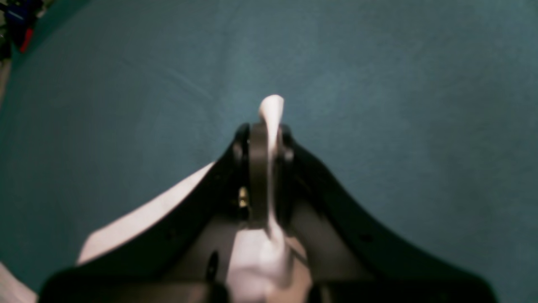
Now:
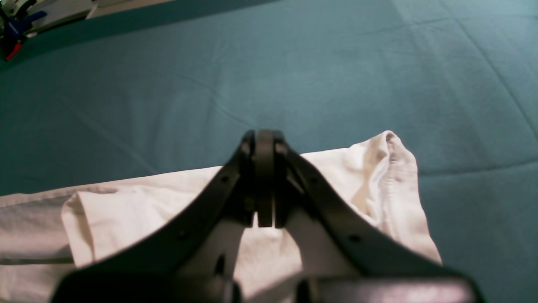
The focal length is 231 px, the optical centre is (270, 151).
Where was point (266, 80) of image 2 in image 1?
[348, 93]
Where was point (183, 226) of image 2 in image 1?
on the gripper
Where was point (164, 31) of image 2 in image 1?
out of view
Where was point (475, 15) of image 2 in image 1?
out of view
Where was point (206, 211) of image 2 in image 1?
on the gripper
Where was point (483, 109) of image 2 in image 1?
out of view
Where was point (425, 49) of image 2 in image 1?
out of view
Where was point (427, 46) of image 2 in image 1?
out of view
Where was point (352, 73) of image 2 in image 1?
out of view
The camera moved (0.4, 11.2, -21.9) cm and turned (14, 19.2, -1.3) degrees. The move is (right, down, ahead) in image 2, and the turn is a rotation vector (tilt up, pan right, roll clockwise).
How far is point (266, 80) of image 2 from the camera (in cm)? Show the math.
Match in image 1: (348, 93)
Lens distortion: small
Without the rotation = (348, 93) rotated by (-14, -19.2, 1.3) degrees = (267, 153)
Parallax in y = 153 − 80 = 73 px
Pixels from centre = 153 − 151 = 2 px
Depth = (focal length × move down − pixels from centre × move ahead) / parallax = (231 × 11.2 − 2 × (-21.9)) / 73 = (2587.2 − (-43.8)) / 73 = 2631 / 73 = 36.0 cm
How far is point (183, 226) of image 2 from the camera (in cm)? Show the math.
Match in image 1: it moves with the camera, so can't triangulate
Depth ≈ 6.1 cm
